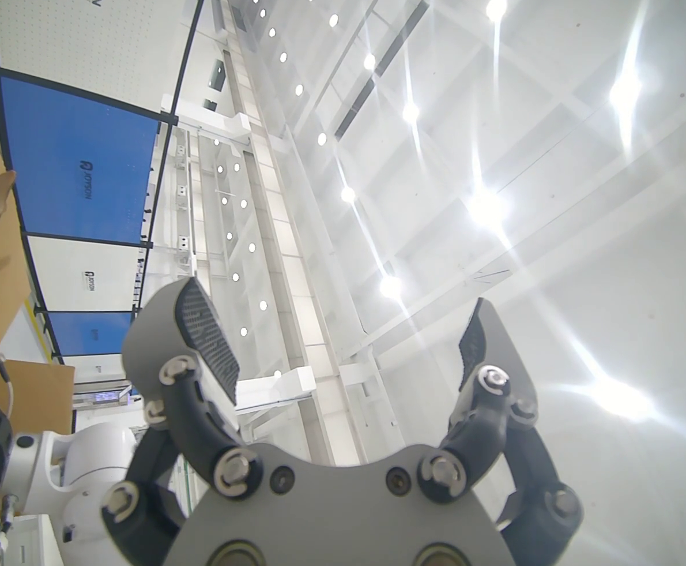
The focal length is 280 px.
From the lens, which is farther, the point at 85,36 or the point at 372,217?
the point at 372,217

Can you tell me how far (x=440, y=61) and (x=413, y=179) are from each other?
1676mm

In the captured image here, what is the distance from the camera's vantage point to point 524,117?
3.137m

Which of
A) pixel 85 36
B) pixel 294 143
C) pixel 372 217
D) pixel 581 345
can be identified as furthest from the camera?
pixel 294 143

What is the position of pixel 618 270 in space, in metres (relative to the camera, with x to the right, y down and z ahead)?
(2.701, -0.119, 2.545)

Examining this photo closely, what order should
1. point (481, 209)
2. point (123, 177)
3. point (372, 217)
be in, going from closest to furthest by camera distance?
point (123, 177) → point (481, 209) → point (372, 217)

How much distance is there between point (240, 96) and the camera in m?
6.707

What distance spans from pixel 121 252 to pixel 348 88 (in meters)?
4.688

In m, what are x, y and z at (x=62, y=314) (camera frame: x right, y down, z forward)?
(-3.443, 0.380, 3.162)

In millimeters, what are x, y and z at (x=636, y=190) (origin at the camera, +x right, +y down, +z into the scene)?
(2852, -900, 2453)

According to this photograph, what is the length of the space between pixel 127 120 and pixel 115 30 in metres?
0.549

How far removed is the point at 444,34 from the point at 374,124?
5.118 ft

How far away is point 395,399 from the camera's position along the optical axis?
14.511ft

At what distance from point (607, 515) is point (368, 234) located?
182.83 inches

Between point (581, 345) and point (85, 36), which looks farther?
point (581, 345)

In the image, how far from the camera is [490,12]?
325.1cm

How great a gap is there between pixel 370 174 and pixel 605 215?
3.297m

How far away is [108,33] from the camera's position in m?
1.473

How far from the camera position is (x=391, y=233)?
454.3 cm

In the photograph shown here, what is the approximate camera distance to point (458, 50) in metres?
3.630

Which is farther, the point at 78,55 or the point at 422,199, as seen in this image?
the point at 422,199

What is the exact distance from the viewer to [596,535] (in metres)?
2.494

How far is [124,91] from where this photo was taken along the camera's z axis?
1732 millimetres
